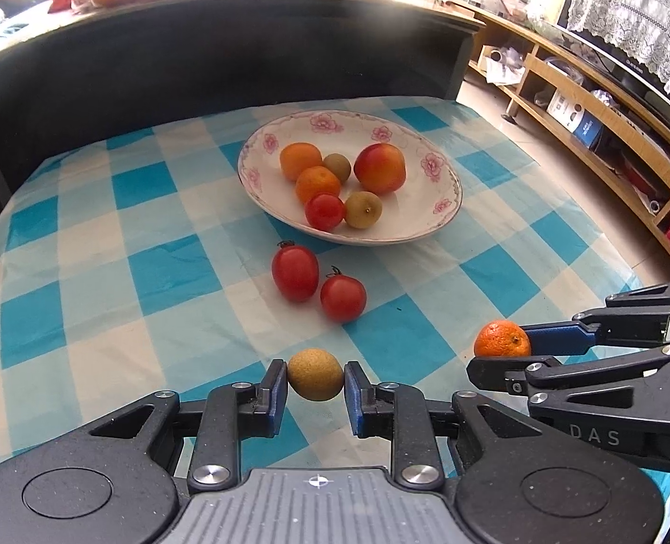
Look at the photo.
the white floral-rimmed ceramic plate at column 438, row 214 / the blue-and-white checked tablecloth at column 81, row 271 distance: 26.9 centimeters
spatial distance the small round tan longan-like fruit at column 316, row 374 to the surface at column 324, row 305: 7.6 centimeters
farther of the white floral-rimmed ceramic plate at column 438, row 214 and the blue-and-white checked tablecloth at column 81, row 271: The white floral-rimmed ceramic plate
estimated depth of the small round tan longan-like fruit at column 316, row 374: 13.9 centimeters
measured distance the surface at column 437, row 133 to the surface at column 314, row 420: 35.9 centimeters
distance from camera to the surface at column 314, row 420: 17.9 centimeters
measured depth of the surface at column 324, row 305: 21.2 centimeters
